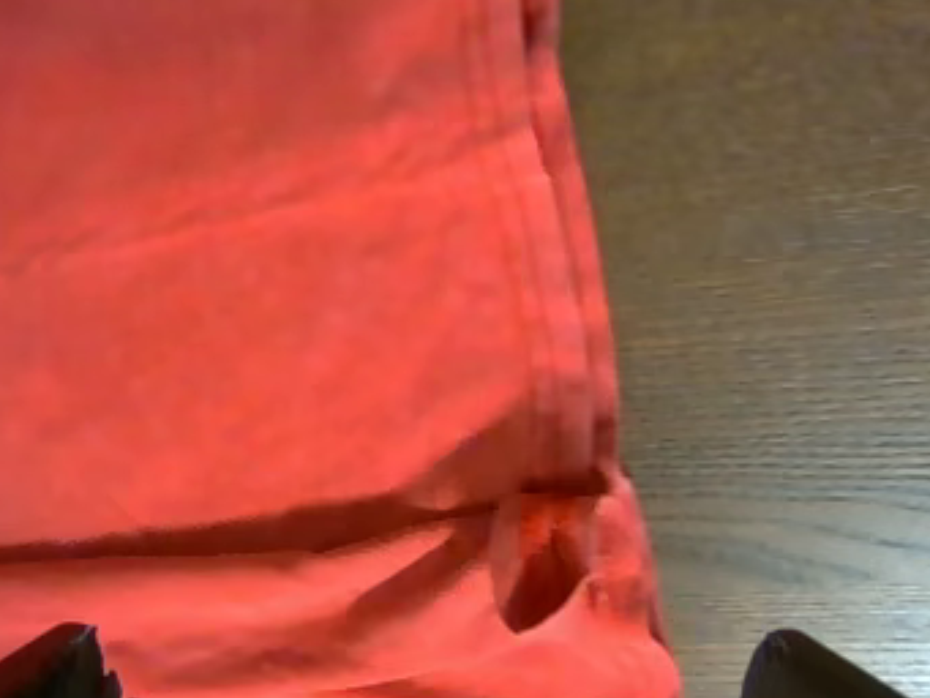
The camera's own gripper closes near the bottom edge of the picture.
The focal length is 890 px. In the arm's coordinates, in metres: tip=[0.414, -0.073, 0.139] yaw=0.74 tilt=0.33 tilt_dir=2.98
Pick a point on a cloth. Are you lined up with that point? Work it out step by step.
Cloth: at (85, 325)
Spot straight below the gripper: (545, 386)
Offset right in the image ≈ -0.138 m
Offset up in the image ≈ 0.012 m
Image right, in the arm's axes = (cos(yaw), sin(yaw)) = (cos(0.74), sin(0.74)) = (0.738, 0.674)
Image up, in the arm's axes = (-sin(yaw), cos(yaw)) = (-0.674, 0.738)
Move = offset right × image right + offset up × image up = -0.138 × (0.738, 0.674) + 0.012 × (-0.674, 0.738) = (-0.110, -0.084) m
Target = tip + move = (0.414, -0.073) + (-0.110, -0.084) = (0.304, -0.157) m
Distance to move = √((-0.110)² + (-0.084)²) = 0.138 m
Lined up (within 0.02 m)? 0.138 ≥ 0.02, so no
